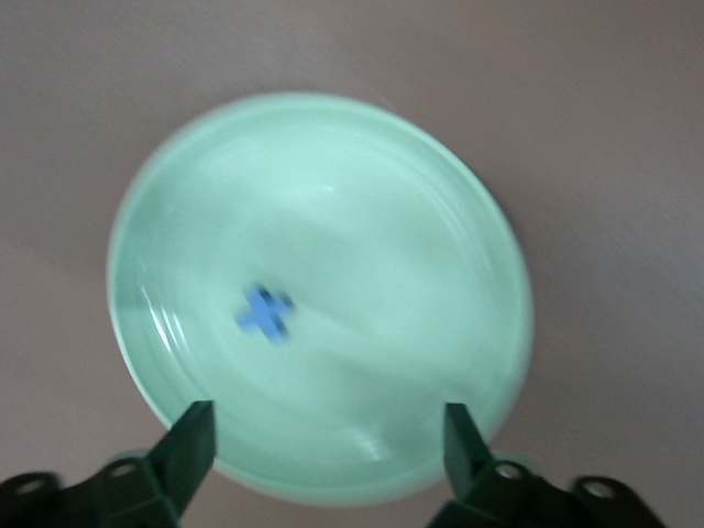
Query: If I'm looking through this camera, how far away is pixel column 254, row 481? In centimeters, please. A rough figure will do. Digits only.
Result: 23
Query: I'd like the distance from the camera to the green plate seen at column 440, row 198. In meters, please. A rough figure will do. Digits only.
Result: 0.19
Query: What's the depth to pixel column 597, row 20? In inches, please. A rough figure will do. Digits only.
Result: 7
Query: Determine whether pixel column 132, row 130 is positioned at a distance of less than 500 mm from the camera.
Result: Yes.
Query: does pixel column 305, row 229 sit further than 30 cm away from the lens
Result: No.
